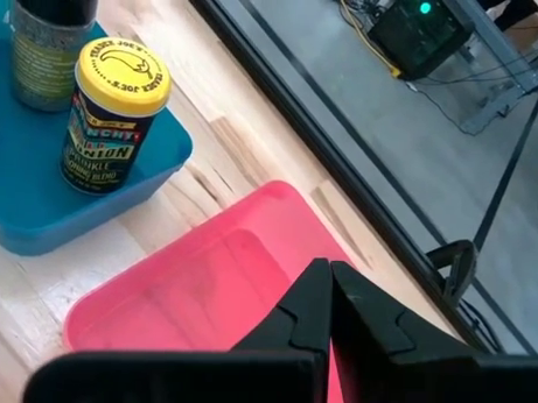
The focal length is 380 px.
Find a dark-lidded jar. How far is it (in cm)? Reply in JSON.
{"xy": [53, 22], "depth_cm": 22.6}
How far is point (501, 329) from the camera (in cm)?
197.4
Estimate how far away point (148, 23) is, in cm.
38.7
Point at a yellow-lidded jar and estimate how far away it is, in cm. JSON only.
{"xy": [123, 89], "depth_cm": 20.3}
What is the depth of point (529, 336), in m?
2.09
